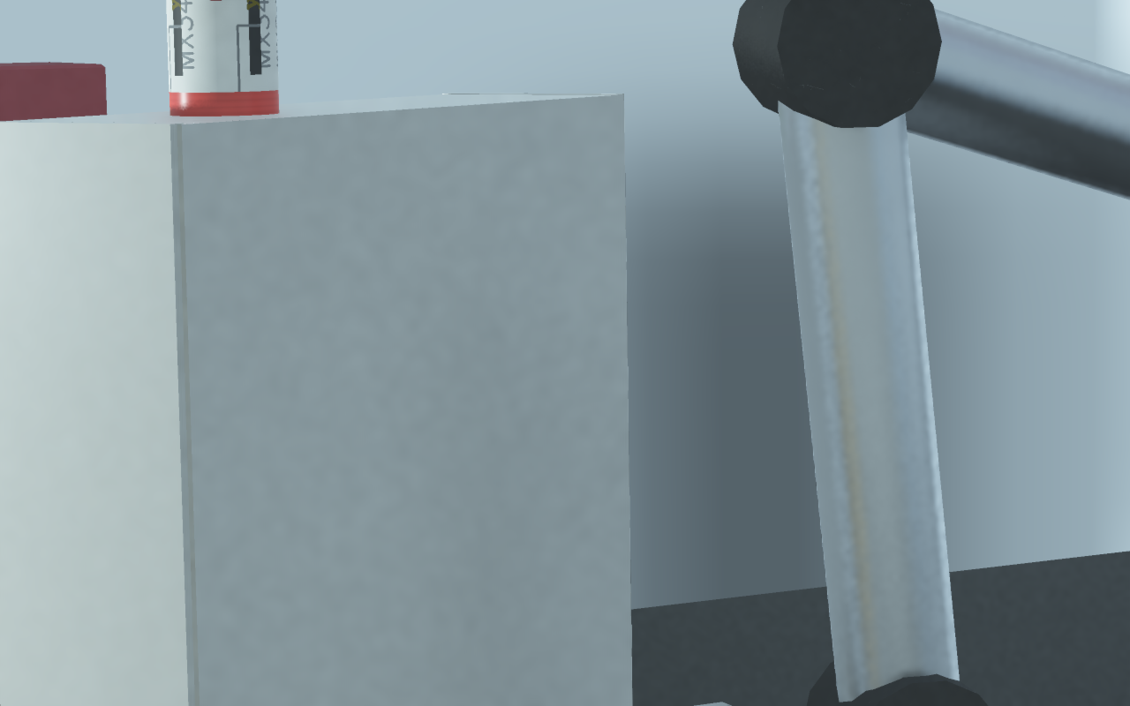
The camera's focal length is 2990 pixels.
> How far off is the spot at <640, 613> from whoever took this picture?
7.25 metres.
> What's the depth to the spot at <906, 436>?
About 1.78 metres from the camera.
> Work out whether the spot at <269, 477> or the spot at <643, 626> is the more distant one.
The more distant is the spot at <643, 626>.
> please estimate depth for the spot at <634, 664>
Close to 6.70 metres.
